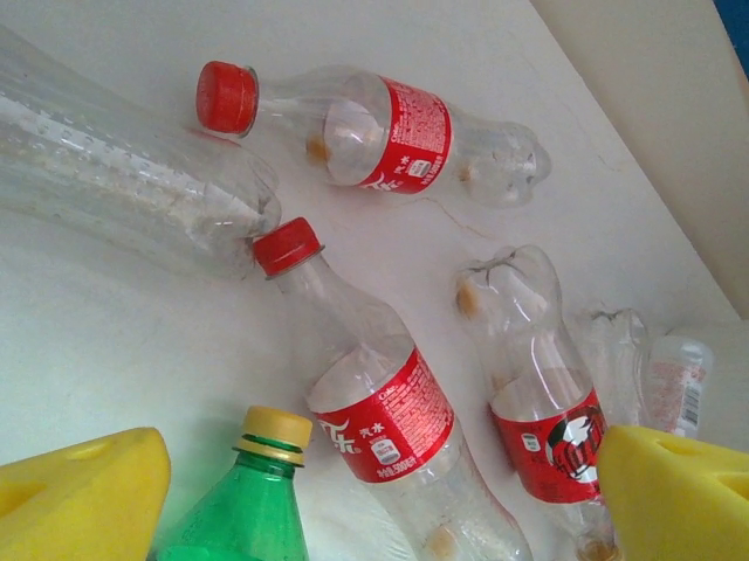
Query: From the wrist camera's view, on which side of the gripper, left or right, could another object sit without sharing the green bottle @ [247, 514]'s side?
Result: right
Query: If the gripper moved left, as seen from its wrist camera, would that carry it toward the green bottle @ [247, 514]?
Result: yes
